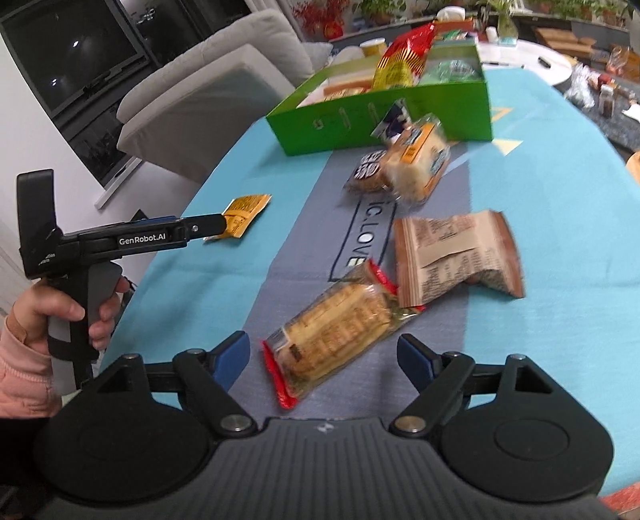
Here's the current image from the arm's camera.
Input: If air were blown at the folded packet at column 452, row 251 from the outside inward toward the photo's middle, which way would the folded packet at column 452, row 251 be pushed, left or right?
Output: Left.
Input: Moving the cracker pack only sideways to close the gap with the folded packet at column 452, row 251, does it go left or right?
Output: Right.
